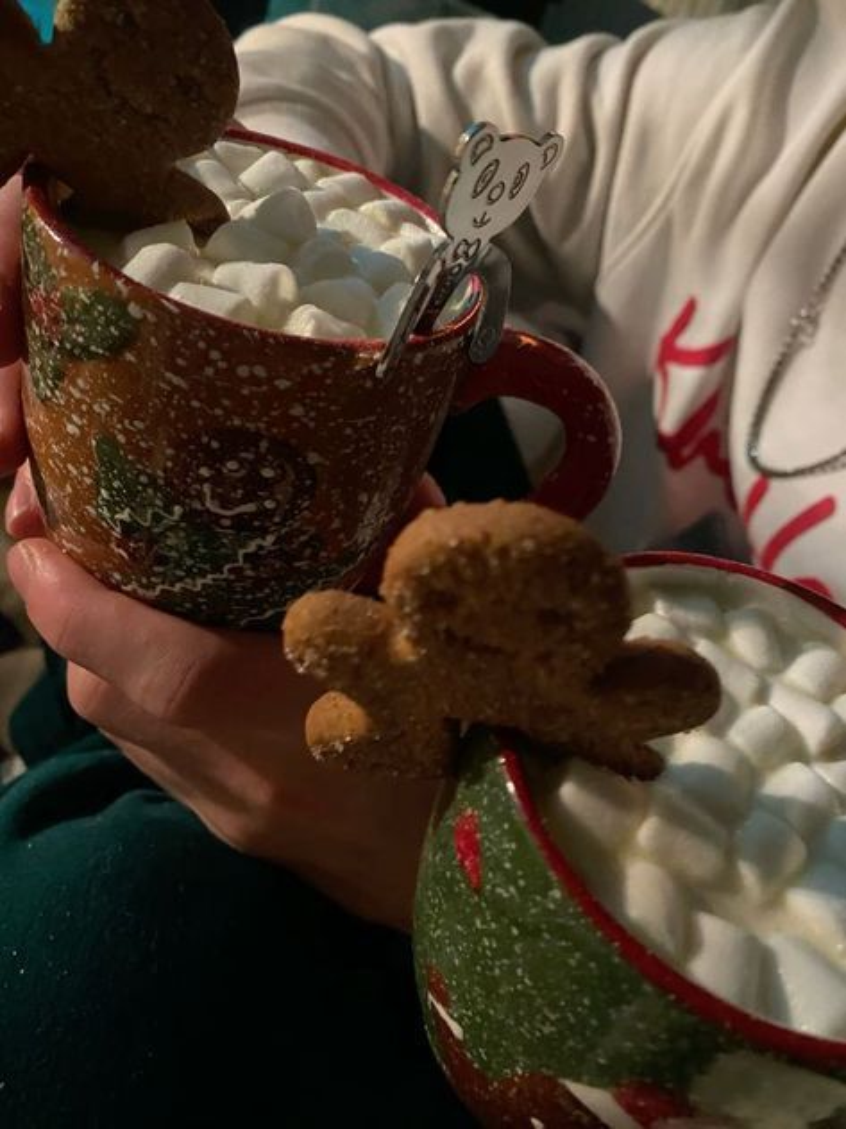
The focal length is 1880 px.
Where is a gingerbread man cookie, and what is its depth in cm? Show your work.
Position in the image: (492, 648)
Opposite edges: (285, 641), (714, 673)
Span in pixels = √((714 - 285)² + (673 - 641)²) = 430 px
Actual span ≈ 6.9 cm
Distance from the camera = focal length × actual span / span in pixels = 1880 × 6.9 / 430 = 30.2 cm
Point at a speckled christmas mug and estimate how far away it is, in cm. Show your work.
Position in the image: (249, 432)
Opposite edges: (24, 405), (614, 458)
Span in pixels = √((614 - 24)² + (458 - 405)²) = 592 px
Actual span ≈ 11.7 cm
Distance from the camera = focal length × actual span / span in pixels = 1880 × 11.7 / 592 = 37.2 cm
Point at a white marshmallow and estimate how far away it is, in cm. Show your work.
Position in the image: (727, 959)
Opposite edges: (696, 913), (755, 1008)
Span in pixels = √((755 - 696)² + (1008 - 913)²) = 112 px
Actual span ≈ 1.8 cm
Distance from the camera = focal length × actual span / span in pixels = 1880 × 1.8 / 112 = 30.2 cm
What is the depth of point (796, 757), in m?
0.34
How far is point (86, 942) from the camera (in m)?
0.47
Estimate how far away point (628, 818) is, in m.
0.32
